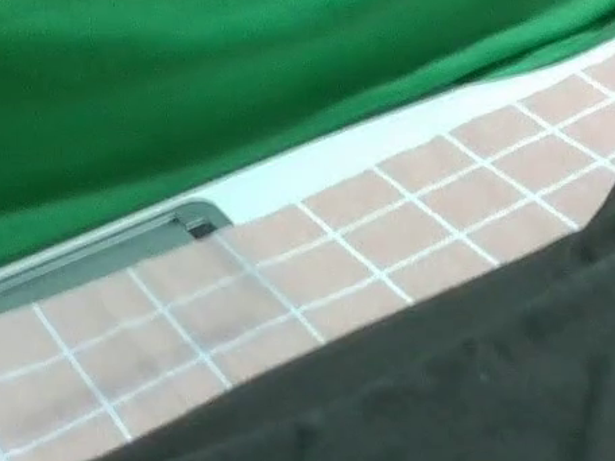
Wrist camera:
Question: How far off is pixel (382, 50) from whoever took this picture? A rough figure will do.
Answer: 69 cm

Question: Where along the depth axis is pixel (376, 432), counting from the camera? A rough figure will do.
Answer: 50 cm

Question: How far away does pixel (259, 151) sit from the point where this was shot? A rough figure will do.
Answer: 67 cm

Question: Please tell me the depth of pixel (401, 198) as seen from the camera. A rough figure will do.
Answer: 63 cm

